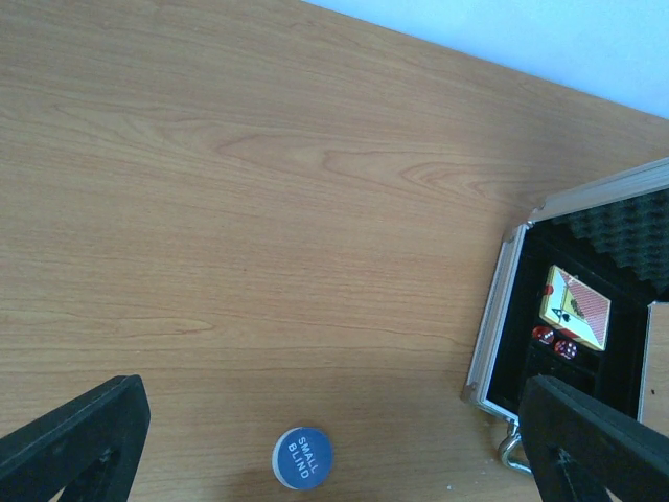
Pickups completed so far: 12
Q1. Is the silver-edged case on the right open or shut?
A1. Open

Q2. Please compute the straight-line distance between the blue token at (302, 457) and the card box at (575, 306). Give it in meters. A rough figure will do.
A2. 0.34 m

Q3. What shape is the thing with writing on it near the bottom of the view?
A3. It is a round, flat disc.

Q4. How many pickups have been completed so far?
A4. So far, 12 pickups have been completed.

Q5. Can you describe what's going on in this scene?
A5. A robot gripper's two dark fingers reach in over a wood-grain table. A blue "small blind" button lies on the table, and to the right is a silver-edged case holding a pack of cards and red dice. A pale surface shows beyond the table's edge.

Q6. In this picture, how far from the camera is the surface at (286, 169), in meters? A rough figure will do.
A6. 0.40 m

